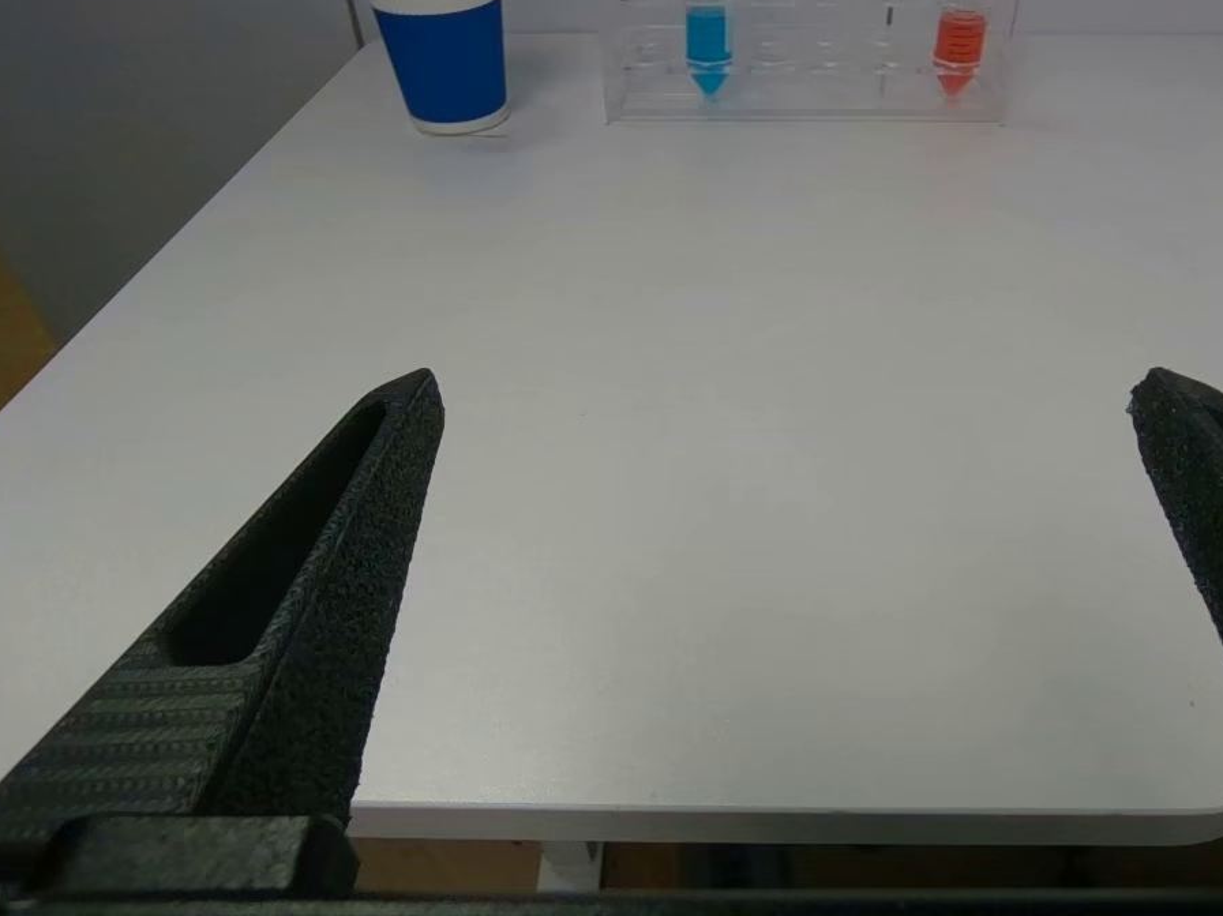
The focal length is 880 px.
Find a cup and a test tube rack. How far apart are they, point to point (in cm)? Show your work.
Cup: at (453, 75), depth ~ 49.9 cm
Test tube rack: at (835, 25), depth ~ 58.2 cm
Difference in the image plane ~ 23.7 cm
Depth difference = 58.2 - 49.9 = 8.3 cm
Straight-line distance = sqrt(difference in the image plane**2 + depth difference**2) = sqrt(23.7**2 + 8.3**2) = 25.1 cm
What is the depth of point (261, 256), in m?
0.423
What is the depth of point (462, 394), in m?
0.343
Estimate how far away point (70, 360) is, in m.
0.363
